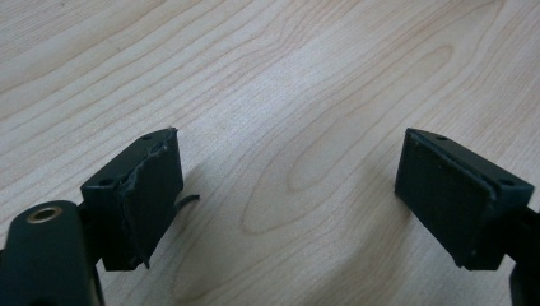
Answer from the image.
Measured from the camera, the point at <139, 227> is sixty-seven millimetres away.
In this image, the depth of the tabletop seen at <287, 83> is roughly one hundred twenty millimetres.
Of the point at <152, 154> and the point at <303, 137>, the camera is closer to the point at <152, 154>.
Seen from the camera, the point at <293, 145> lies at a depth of one hundred seven millimetres.
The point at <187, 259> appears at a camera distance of ninety millimetres.
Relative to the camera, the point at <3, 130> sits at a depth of one hundred nine millimetres.
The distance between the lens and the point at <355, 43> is one hundred thirty millimetres.
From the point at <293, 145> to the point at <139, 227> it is sixty-one millimetres.
